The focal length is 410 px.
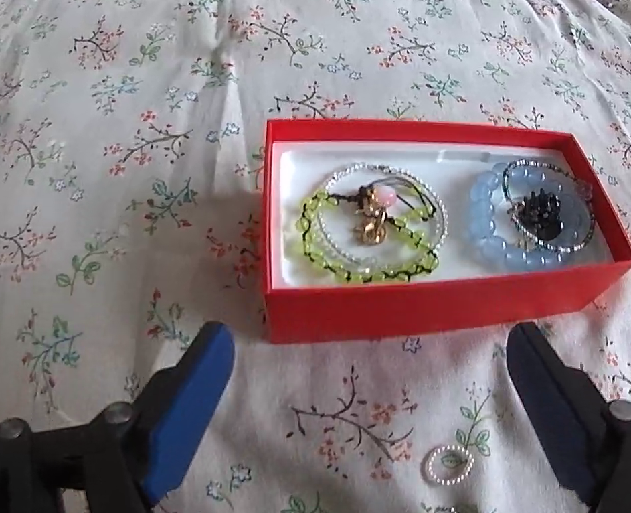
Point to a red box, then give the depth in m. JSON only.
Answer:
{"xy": [425, 299], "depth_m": 0.159}

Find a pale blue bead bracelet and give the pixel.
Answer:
[492,242]

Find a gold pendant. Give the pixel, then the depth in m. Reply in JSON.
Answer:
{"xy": [371, 227], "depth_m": 0.187}

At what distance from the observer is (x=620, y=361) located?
18.3 centimetres

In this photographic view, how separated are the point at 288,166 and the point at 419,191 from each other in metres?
0.066

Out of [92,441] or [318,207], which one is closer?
[92,441]

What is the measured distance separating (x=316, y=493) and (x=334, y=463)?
16mm

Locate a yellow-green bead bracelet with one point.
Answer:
[365,272]

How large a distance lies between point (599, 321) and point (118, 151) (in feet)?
1.034

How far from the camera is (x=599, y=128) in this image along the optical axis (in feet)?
0.924

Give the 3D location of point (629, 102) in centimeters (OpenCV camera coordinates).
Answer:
(30.7, -14.8, 29.7)

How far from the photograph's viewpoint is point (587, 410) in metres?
0.069

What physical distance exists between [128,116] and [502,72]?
0.303 meters

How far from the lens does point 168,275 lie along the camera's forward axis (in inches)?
7.90

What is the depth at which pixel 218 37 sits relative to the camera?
295 millimetres

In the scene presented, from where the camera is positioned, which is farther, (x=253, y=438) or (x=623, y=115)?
(x=623, y=115)

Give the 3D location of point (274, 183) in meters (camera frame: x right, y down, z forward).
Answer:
(-0.019, -0.033, 0.188)

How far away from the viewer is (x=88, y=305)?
0.191m

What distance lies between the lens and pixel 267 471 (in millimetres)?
161

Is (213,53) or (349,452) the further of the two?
(213,53)

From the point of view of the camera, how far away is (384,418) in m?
0.174
